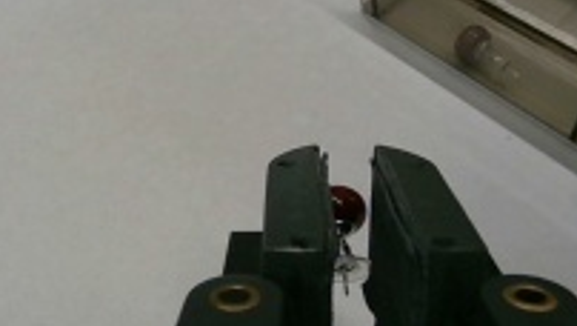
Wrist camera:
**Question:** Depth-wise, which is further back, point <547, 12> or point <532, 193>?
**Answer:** Farther: point <547, 12>

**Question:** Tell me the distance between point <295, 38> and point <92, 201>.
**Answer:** roughly 3.2 in

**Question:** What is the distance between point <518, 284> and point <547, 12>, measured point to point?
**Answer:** That's roughly 5.8 in.

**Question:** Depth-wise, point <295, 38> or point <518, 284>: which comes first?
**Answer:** That would be point <518, 284>.

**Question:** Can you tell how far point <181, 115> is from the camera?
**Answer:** Somewhere near 7.4 in.

